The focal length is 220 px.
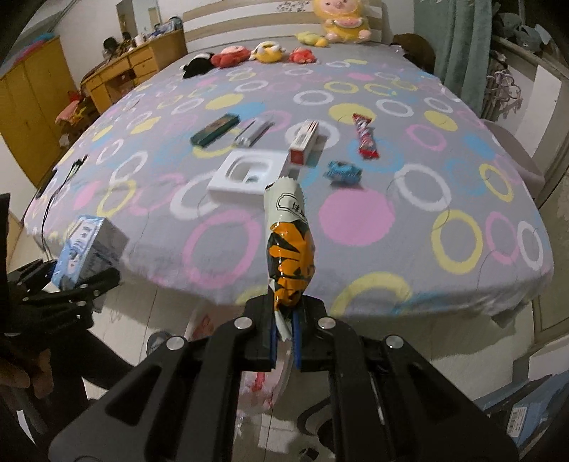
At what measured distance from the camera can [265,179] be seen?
0.281 meters

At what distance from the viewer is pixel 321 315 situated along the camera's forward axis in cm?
8.3

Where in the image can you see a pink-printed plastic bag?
[263, 384]

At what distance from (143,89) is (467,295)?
5.275 ft

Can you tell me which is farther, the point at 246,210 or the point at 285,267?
the point at 246,210

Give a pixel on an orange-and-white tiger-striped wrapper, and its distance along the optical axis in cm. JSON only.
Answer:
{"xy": [290, 249], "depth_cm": 8.8}

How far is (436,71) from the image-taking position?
2.838 ft

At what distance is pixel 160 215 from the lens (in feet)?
0.988

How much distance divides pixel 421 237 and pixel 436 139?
0.958ft

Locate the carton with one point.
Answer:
[89, 245]

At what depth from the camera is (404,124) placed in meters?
0.406

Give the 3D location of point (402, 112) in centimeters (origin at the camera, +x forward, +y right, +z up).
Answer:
(44.3, 29.9, 29.5)

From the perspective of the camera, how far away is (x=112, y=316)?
2.096ft

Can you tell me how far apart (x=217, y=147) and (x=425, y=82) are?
0.854 meters

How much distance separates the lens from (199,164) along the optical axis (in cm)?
36.5

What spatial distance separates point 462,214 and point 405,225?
12.0cm

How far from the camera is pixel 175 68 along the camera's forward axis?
110.3 cm

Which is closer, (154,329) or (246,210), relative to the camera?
(246,210)

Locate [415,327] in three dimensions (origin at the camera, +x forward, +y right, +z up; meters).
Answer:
(0.562, 0.420, -0.322)

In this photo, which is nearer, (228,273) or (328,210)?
(228,273)
